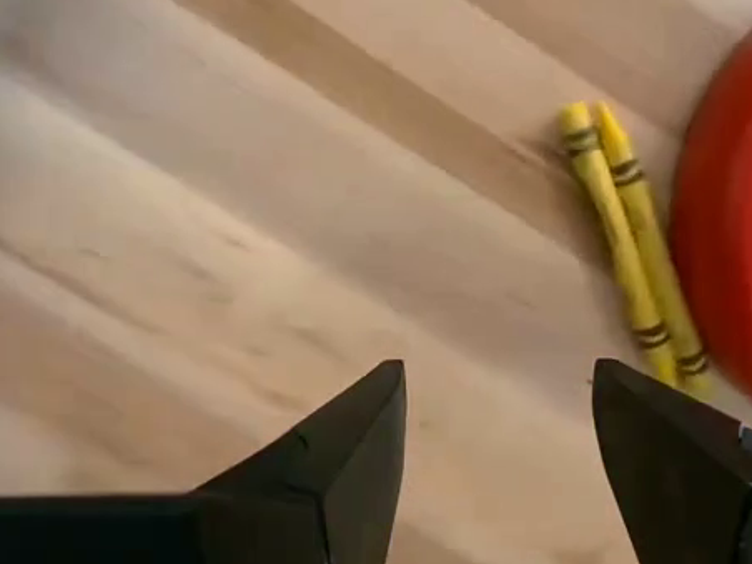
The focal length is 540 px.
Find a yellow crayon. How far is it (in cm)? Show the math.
Pixel: (629, 178)
Edge pixels: (602, 102), (703, 392)
Size in pixels = √((703 - 602)² + (392 - 102)²) = 307 px
Real size ≈ 9.8 cm
Distance from the camera = focal length × real size / size in pixels = 540 × 9.8 / 307 = 17.2 cm
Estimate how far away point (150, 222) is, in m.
0.167
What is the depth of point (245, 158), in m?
0.165
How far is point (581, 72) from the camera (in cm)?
16.3
